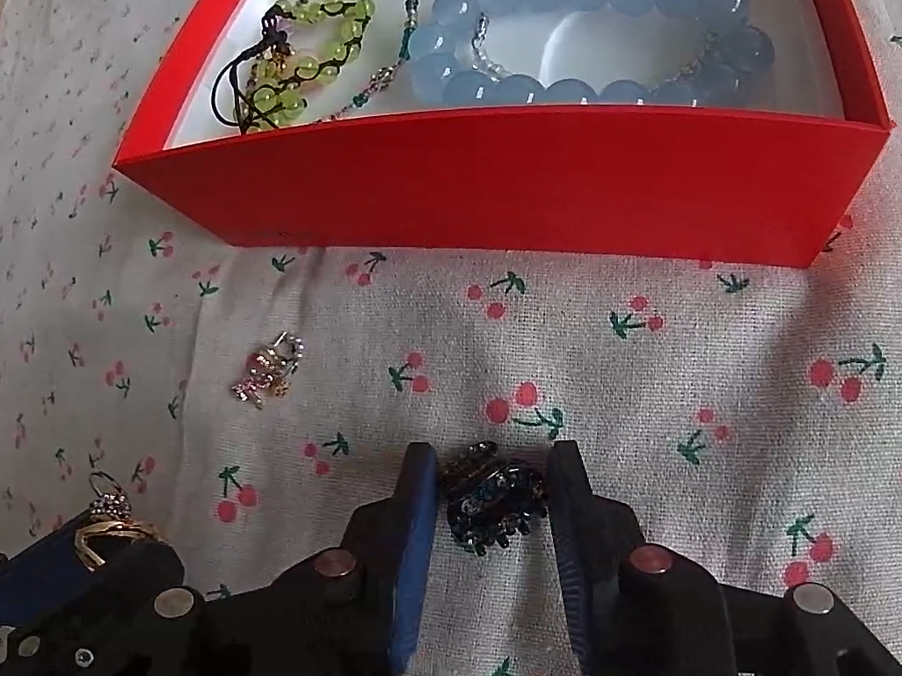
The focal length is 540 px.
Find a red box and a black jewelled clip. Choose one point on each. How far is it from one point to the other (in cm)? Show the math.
Red box: pixel (733, 185), depth ≈ 9.0 cm
Black jewelled clip: pixel (494, 495), depth ≈ 11.8 cm
Gap in the image plane ≈ 7.8 cm
Depth gap = 11.8 − 9.0 = 2.8 cm
Distance = √(gap in the image plane² + depth gap²) = √(7.8² + 2.8²) = 8.3 cm
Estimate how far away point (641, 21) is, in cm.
11.0
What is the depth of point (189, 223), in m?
0.173
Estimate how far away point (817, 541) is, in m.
0.097
